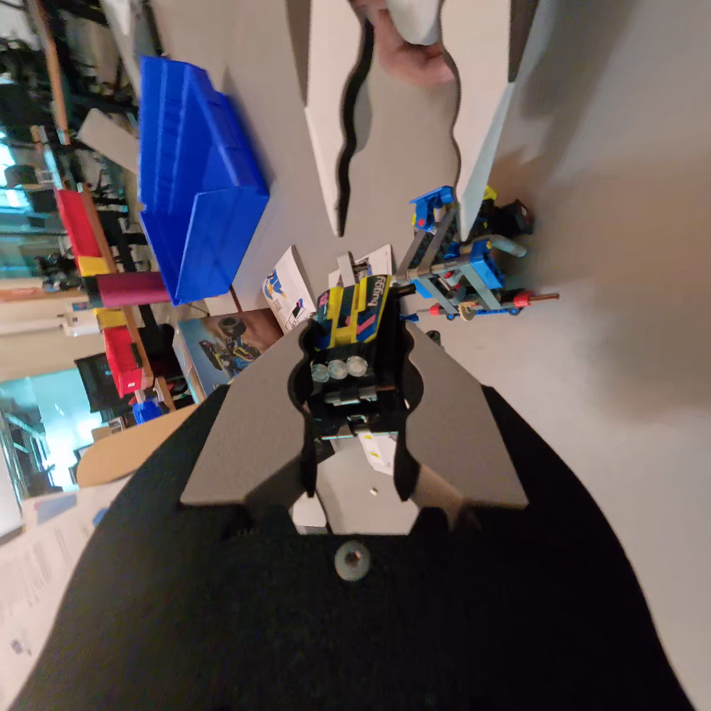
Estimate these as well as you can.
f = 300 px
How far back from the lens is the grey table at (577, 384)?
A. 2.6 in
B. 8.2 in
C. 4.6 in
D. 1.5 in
B. 8.2 in
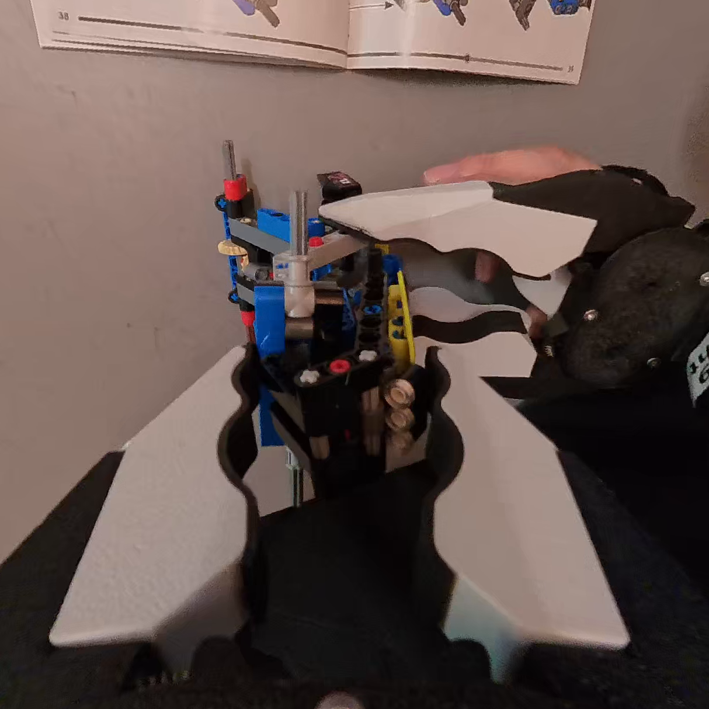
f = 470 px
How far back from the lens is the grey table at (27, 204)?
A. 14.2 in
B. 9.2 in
B. 9.2 in
